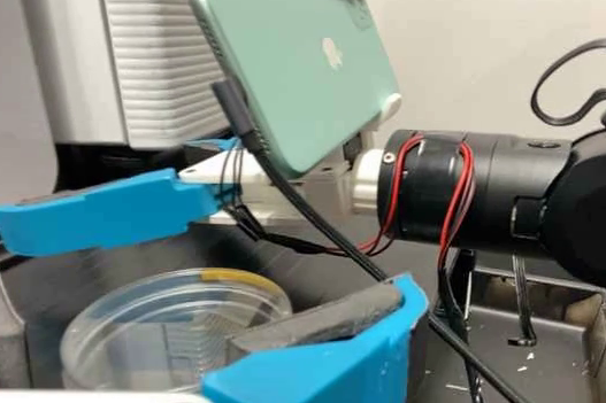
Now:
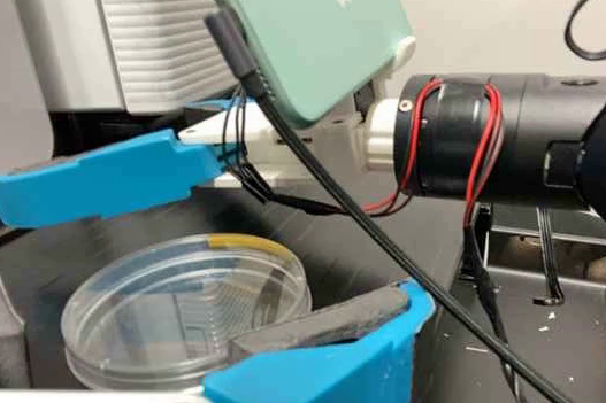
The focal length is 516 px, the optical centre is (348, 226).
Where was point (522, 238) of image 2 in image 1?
[503, 279]
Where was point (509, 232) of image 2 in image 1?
[491, 273]
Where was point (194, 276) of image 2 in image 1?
[187, 307]
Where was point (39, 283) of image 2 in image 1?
[38, 309]
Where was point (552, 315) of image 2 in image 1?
[531, 355]
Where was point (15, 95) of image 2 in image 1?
[24, 129]
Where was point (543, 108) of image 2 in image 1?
[511, 166]
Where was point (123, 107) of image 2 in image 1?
[126, 142]
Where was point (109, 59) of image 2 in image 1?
[116, 97]
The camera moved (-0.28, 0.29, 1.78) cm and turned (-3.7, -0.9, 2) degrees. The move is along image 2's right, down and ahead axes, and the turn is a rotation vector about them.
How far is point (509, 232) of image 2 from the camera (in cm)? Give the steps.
Match in image 1: (491, 273)
Lens distortion: small
Corrected for the turn = (491, 273) rotated by (3.7, 0.9, -2) degrees = (500, 235)
Parallax in x = 500 - 509 = -9 px, too small to triangulate
Depth by eye ≈ 51.4 cm
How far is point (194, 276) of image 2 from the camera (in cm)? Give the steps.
Match in image 1: (187, 307)
Lens distortion: small
Corrected for the turn = (187, 307) rotated by (3.7, 0.9, -2) degrees = (199, 278)
Parallax in x = 199 - 194 = 5 px, too small to triangulate
Depth by eye ≈ 22.4 cm
